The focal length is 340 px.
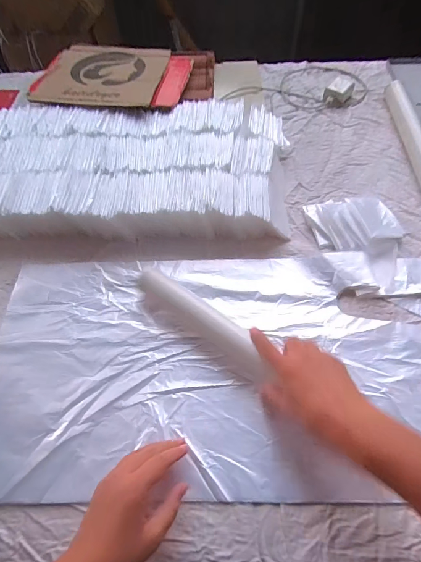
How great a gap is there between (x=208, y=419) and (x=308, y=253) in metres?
0.279

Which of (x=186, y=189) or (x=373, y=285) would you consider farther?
(x=186, y=189)

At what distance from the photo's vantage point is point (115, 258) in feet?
1.727

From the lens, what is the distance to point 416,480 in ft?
0.894

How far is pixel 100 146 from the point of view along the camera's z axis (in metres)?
0.577

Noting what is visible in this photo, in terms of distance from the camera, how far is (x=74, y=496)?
365 millimetres

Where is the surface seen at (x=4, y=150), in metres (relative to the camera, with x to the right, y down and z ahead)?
(-0.349, -0.221, 0.581)

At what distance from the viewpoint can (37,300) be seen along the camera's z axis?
0.489 meters

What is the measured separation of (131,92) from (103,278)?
1.260ft

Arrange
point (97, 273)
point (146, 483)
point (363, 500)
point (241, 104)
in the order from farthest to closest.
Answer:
1. point (241, 104)
2. point (97, 273)
3. point (363, 500)
4. point (146, 483)

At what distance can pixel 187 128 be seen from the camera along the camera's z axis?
1.972ft

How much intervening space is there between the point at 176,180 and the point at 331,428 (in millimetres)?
401

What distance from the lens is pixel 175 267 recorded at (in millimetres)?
514

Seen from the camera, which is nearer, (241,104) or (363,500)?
(363,500)

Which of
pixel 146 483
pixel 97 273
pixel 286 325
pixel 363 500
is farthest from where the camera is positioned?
pixel 97 273

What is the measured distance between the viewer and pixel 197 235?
54.2 cm

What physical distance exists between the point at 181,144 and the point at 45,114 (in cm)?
26.5

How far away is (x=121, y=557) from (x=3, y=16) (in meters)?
1.701

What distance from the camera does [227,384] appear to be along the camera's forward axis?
0.424 meters

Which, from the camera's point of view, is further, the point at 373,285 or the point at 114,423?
the point at 373,285

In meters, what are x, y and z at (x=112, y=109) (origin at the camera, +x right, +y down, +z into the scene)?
(-0.181, -0.316, 0.631)

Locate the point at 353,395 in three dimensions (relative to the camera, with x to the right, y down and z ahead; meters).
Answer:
(0.132, 0.106, 0.317)

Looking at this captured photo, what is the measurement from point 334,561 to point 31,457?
331 mm
